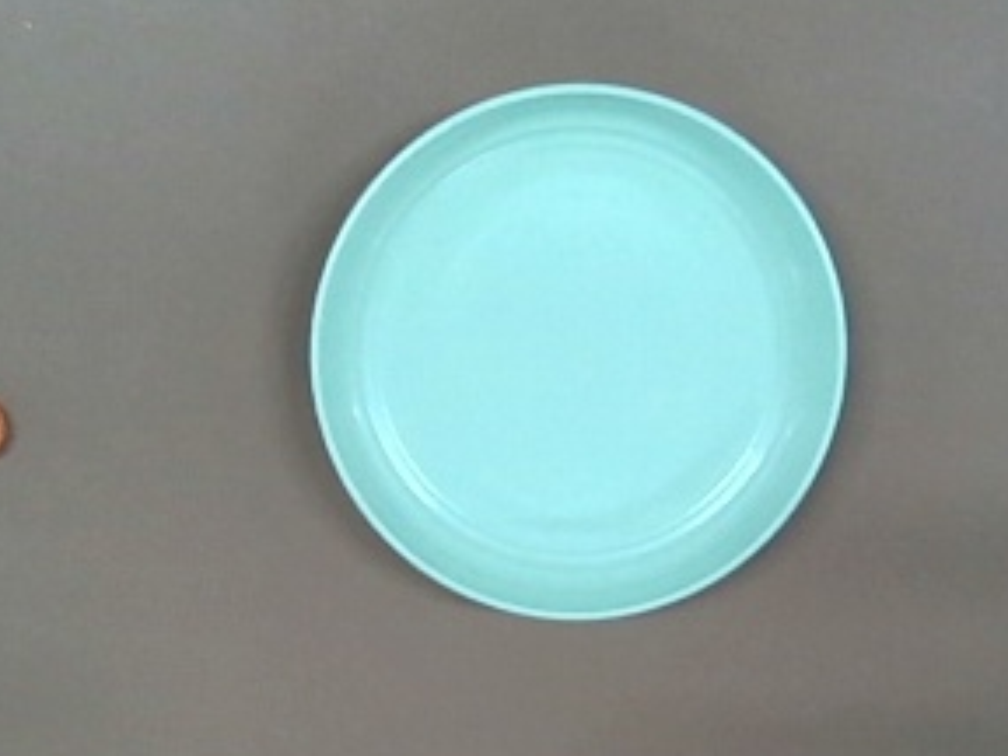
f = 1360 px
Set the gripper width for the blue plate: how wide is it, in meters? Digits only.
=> 0.198
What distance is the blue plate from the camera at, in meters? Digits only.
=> 0.521
